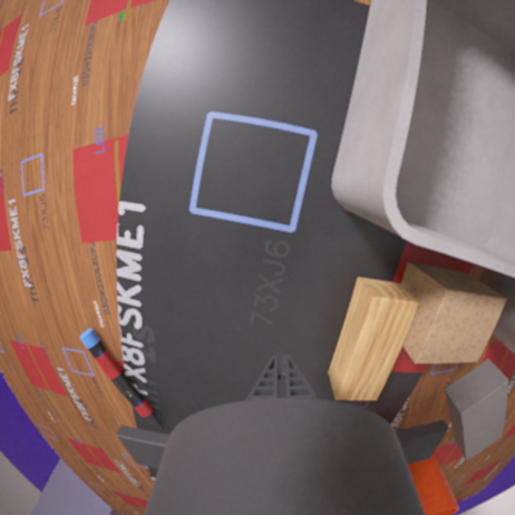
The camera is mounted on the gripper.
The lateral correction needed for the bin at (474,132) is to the right.
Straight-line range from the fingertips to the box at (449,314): 10.3 centimetres.
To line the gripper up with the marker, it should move 14.8 centimetres to the left and 6.5 centimetres down.
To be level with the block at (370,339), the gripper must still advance 1.8 centimetres.
